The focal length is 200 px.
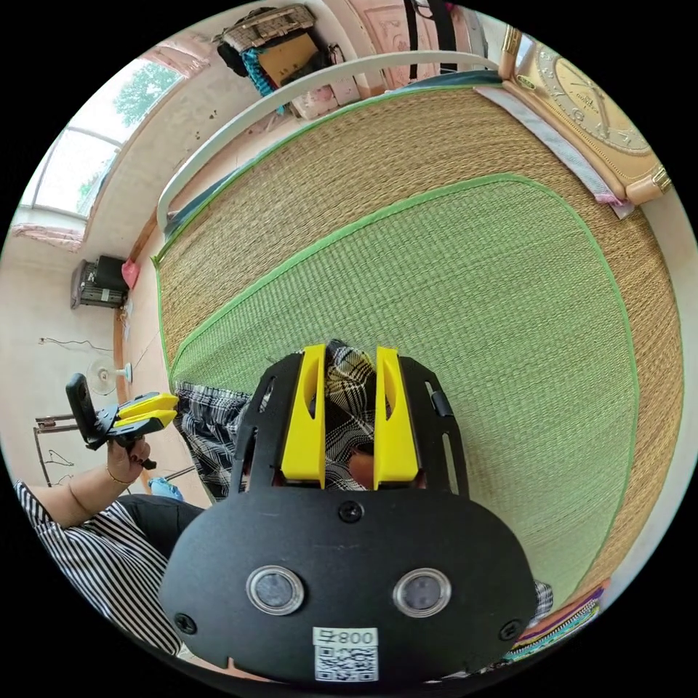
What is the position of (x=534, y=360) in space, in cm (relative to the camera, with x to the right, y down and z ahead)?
(13.7, 0.5, 11.7)

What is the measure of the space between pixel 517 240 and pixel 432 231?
0.074 m

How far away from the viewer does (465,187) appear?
0.130 meters

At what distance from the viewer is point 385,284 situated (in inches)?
5.98

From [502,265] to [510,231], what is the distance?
0.119ft

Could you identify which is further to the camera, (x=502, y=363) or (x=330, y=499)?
(x=502, y=363)

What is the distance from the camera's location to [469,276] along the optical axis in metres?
0.135

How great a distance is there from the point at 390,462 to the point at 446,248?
0.156m

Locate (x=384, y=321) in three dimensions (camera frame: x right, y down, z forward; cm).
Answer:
(2.4, -2.5, 15.1)

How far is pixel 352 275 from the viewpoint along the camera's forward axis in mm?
159

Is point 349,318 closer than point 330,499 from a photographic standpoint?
No

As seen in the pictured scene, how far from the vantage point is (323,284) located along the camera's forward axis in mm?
166

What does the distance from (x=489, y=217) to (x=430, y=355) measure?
0.135 m

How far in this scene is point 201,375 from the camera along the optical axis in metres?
0.206

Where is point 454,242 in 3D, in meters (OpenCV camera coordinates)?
(0.082, -0.090, 0.137)

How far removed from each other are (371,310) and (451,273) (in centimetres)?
7.0

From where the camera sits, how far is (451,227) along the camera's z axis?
138 millimetres

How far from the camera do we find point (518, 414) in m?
0.123

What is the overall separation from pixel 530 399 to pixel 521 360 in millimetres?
31

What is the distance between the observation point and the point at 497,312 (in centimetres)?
12.9

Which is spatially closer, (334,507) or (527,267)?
(334,507)
